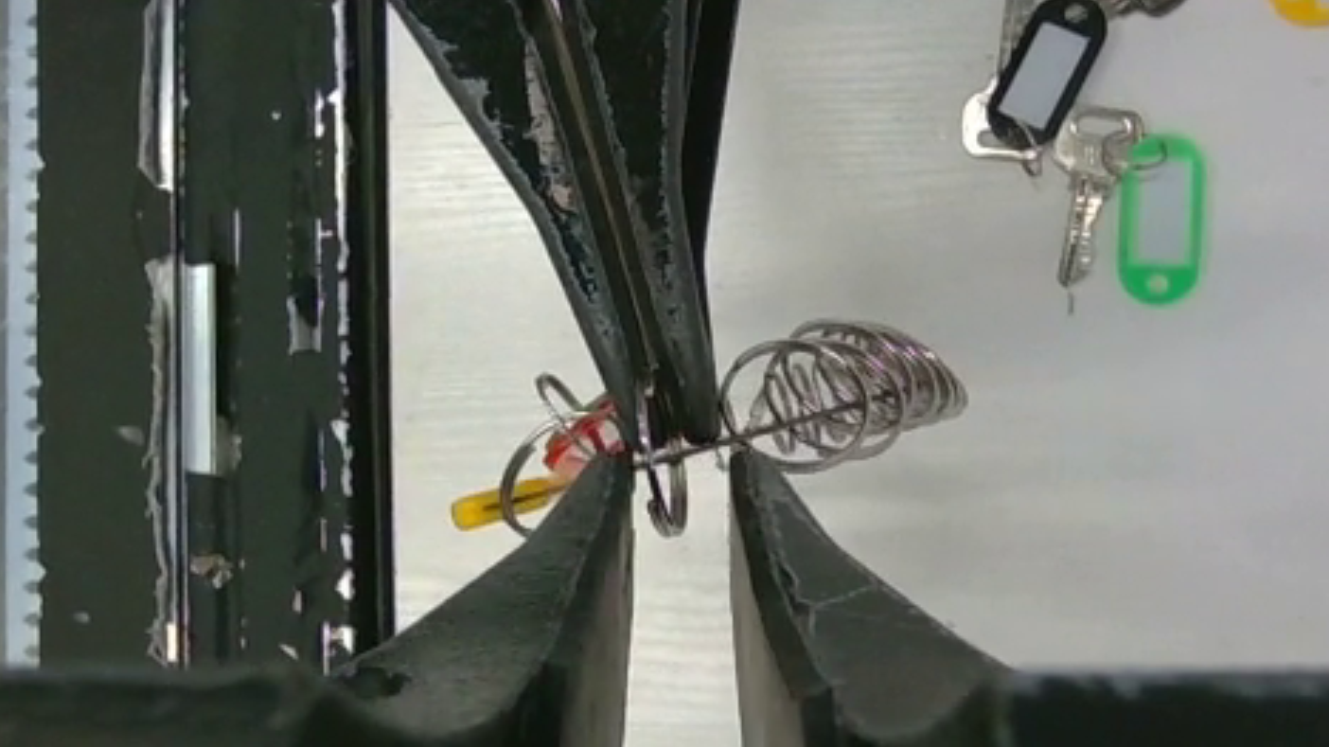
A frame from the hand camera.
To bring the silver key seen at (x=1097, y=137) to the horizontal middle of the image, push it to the left.
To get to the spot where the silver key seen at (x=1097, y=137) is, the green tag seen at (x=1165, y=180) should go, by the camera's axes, 1.8 centimeters to the left, 1.3 centimeters up and 0.4 centimeters forward.
